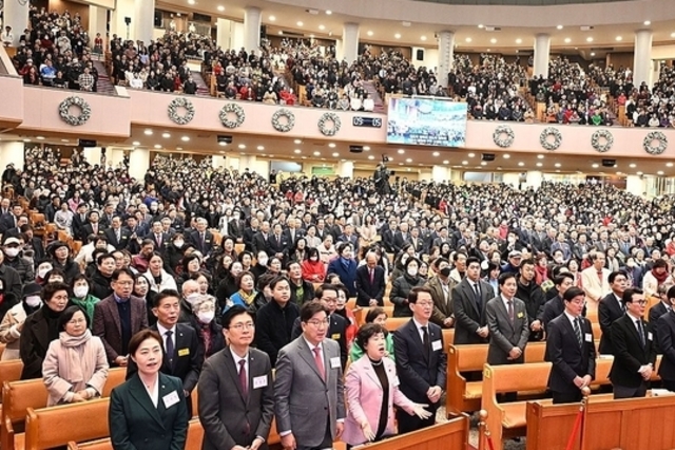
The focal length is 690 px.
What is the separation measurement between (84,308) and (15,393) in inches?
43.1

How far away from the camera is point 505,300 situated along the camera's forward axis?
560 cm

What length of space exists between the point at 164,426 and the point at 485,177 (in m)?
30.2

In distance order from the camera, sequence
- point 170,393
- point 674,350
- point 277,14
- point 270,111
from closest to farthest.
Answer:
1. point 170,393
2. point 674,350
3. point 270,111
4. point 277,14

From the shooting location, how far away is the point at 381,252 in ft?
31.8

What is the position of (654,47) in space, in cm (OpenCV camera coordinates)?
(1472, -825, 3191)

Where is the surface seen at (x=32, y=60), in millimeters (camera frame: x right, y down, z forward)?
(-7430, -3991, 16719)

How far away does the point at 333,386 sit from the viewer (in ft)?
12.5

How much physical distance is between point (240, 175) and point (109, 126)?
5.40 metres

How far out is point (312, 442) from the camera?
3.71 metres

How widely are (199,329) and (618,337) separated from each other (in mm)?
2985

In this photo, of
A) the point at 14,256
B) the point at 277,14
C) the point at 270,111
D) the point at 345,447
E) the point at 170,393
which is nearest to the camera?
the point at 170,393

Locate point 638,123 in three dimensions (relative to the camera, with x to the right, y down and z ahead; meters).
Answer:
(10.37, -3.51, 23.67)

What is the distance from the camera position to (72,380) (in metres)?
4.20

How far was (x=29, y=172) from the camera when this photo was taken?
54.7 ft

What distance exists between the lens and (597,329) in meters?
7.23

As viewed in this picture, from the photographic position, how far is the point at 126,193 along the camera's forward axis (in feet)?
50.1

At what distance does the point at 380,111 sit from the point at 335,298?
1916 cm

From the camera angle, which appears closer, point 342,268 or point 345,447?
point 345,447

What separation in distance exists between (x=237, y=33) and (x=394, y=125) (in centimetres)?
1223

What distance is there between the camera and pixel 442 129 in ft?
75.7

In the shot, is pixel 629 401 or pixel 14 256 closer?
pixel 629 401
